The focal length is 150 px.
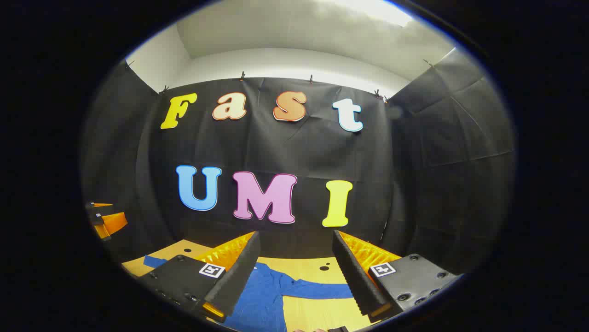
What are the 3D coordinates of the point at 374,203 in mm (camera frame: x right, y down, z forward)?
(500, 240, 818)

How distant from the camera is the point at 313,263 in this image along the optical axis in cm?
72.3

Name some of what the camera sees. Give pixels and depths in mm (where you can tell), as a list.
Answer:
- table [317, 269]: 644 mm
- sleeve [321, 290]

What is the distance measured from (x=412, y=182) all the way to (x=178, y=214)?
1.518 m

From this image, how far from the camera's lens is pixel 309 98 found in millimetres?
873

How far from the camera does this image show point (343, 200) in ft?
2.622

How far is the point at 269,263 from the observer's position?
27.61 inches

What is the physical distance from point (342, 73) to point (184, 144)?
4.601 ft

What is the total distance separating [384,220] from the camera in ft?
2.676

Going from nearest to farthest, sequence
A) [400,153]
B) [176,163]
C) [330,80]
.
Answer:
[176,163], [400,153], [330,80]

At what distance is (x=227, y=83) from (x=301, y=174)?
36.24 inches

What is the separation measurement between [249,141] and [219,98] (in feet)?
1.497

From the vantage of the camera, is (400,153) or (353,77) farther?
(353,77)

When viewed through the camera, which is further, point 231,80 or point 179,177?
point 231,80

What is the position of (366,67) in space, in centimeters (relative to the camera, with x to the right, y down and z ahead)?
(74.9, -122.6, 104.6)

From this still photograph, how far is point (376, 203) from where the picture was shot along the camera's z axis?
0.819 meters

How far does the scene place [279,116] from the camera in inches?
32.69

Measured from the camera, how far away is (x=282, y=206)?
764 mm
